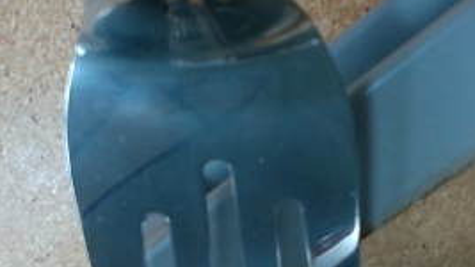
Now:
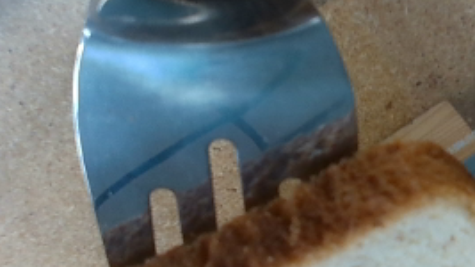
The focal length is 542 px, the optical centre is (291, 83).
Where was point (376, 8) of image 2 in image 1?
out of view
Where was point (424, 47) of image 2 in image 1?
out of view
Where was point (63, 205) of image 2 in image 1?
out of view
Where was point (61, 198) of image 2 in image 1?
out of view
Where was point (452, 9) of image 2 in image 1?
out of view
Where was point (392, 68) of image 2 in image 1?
out of view
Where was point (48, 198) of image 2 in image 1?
out of view
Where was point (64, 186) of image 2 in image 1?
out of view
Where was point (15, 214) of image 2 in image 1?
out of view
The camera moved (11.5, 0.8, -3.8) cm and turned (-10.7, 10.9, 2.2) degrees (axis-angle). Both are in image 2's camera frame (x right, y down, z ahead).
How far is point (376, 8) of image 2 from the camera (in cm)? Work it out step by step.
Match in image 1: out of view, so can't triangulate
Estimated depth ≈ 21.2 cm
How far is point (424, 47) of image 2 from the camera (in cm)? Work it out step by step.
Match in image 1: out of view, so can't triangulate
Estimated depth ≈ 22.0 cm
